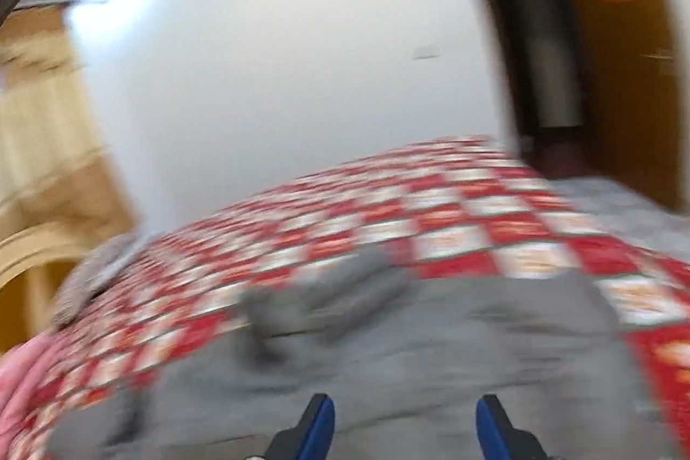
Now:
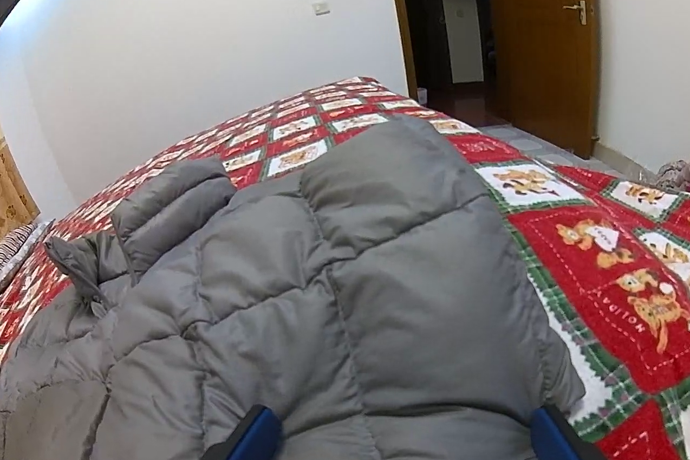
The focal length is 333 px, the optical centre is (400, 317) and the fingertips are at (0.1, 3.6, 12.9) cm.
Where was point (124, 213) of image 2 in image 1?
[314, 292]
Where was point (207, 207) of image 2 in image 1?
[389, 294]
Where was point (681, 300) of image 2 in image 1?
out of view
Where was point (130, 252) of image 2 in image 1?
[321, 326]
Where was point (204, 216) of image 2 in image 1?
[384, 301]
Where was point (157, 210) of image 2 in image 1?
[343, 292]
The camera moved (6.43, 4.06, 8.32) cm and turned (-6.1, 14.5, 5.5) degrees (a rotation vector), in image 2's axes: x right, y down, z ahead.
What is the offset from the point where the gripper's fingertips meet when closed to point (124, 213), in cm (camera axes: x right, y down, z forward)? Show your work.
Same point in image 1: (314, 292)
Lens distortion: too large to triangulate
Estimated depth ≈ 19.4 cm
Right of the camera ≈ -22.8 cm
Down from the camera ≈ -8.6 cm
From the fingertips = (right, down, depth) - fingertips = (-22.8, -8.6, 19.4) - (0.1, 3.6, 12.9) = (-22.9, -12.2, 6.5) cm
Is that point where the fingertips would close? no
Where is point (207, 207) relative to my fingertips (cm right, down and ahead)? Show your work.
Same point in image 1: (389, 294)
Lens distortion: too large to triangulate
Estimated depth ≈ 23.6 cm
Right of the camera ≈ -16.3 cm
Down from the camera ≈ -9.3 cm
From the fingertips = (right, down, depth) - fingertips = (-16.3, -9.3, 23.6) - (0.1, 3.6, 12.9) = (-16.4, -12.9, 10.7) cm
Is that point where the fingertips would close? no
